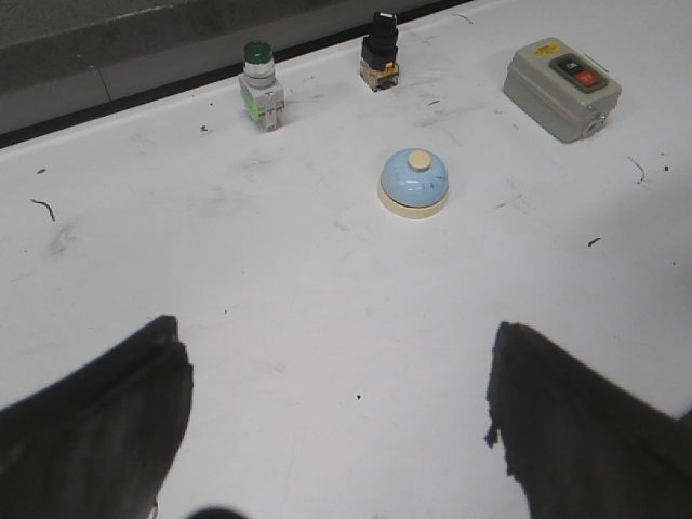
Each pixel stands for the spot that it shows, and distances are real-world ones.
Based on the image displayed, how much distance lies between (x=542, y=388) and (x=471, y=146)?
450 millimetres

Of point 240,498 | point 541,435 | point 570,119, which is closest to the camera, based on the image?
point 541,435

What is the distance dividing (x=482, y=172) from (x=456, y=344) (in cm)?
18.0

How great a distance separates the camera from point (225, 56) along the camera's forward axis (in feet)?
1.793

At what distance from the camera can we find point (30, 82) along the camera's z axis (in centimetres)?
45.3

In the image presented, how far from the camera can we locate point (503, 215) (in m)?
0.469

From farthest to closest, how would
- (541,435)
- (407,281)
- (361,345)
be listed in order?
(407,281) → (361,345) → (541,435)

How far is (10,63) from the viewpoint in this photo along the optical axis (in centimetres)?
43.0

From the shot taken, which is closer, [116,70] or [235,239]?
[235,239]

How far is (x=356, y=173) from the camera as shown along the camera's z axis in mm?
491

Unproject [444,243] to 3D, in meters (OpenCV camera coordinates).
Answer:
(0.083, 0.007, 0.449)

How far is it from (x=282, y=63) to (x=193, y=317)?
309 millimetres

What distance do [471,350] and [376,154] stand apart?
0.209 metres

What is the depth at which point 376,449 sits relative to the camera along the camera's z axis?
34.7 centimetres

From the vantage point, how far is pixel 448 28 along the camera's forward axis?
631 millimetres

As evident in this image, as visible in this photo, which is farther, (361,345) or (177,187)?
(177,187)

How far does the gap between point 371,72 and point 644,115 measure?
0.288 meters

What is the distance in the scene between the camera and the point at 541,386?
3.62 inches

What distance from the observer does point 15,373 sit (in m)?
0.366

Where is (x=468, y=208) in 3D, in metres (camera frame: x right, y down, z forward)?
(0.109, -0.024, 0.473)

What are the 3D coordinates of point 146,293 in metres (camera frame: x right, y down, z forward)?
(-0.153, 0.044, 0.407)

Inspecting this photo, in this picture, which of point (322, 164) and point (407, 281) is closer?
point (407, 281)

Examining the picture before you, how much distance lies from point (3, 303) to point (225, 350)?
0.170m
